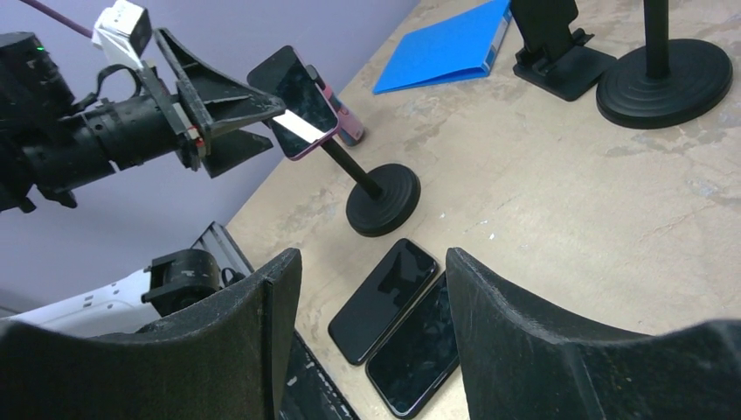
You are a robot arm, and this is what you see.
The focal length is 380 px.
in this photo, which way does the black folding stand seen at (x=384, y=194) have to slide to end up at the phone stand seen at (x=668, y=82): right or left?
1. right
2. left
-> 1. right
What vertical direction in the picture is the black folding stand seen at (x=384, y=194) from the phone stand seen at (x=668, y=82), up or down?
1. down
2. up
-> 1. down
